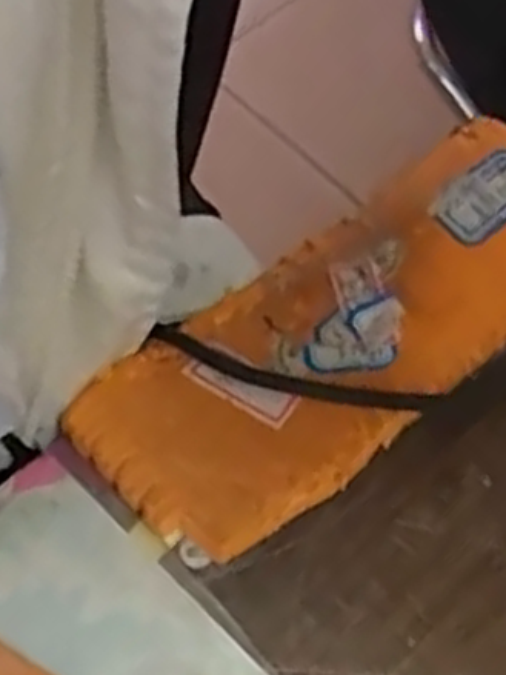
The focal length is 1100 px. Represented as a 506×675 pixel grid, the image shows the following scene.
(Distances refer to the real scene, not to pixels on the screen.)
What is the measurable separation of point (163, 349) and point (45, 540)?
66mm

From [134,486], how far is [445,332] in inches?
4.11

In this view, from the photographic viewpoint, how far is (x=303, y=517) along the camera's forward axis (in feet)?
1.041

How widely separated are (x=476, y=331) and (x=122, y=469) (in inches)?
4.51

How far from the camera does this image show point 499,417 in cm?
33.4

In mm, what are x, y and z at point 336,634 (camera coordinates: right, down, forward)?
(23, 82, 298)

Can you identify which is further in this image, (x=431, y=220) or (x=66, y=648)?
(x=431, y=220)

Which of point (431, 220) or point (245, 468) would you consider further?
point (431, 220)

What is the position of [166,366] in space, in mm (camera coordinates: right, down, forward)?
(-26, 9, 332)

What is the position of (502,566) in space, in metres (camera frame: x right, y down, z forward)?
(0.072, 0.065, 0.307)

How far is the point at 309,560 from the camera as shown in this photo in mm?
310

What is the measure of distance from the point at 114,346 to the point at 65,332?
0.015 m

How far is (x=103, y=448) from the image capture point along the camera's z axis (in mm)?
318

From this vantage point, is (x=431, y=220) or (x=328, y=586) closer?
(x=328, y=586)

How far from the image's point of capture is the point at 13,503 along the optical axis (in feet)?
1.051

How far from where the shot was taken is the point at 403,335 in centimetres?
33.5

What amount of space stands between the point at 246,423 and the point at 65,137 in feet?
0.332

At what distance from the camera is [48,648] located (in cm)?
29.7

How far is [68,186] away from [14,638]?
12.3 cm

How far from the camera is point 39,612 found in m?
0.303

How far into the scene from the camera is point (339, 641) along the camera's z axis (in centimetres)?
29.7
